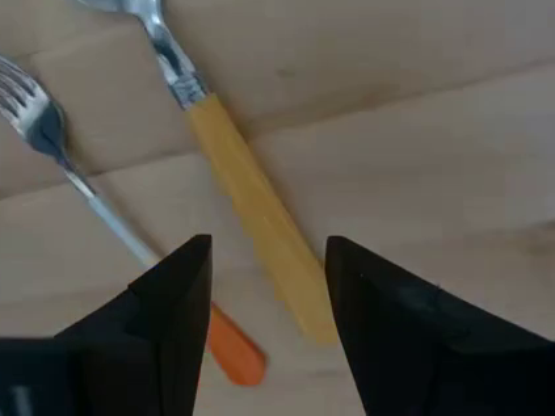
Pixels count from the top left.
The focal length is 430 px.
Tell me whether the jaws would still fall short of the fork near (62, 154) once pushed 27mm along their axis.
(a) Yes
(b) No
a
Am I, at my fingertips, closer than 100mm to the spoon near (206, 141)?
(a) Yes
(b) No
a
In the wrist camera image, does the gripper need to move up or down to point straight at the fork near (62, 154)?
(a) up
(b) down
a
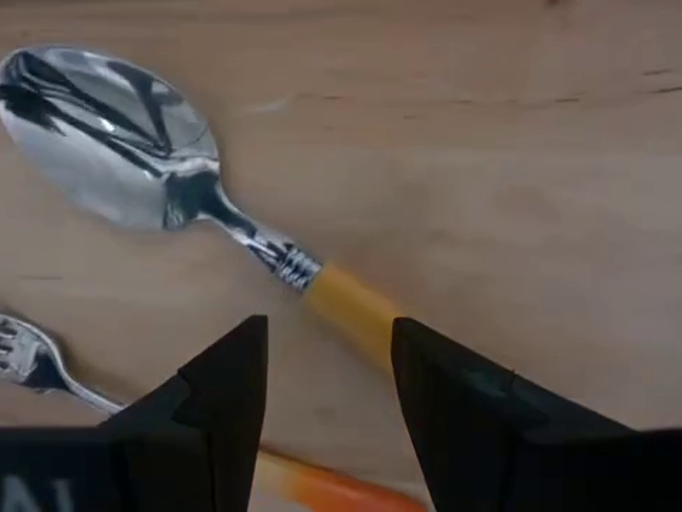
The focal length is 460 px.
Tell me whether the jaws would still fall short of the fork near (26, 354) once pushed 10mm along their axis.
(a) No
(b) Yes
b
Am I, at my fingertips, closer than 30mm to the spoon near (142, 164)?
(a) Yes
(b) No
b
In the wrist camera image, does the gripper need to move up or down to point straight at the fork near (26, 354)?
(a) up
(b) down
b
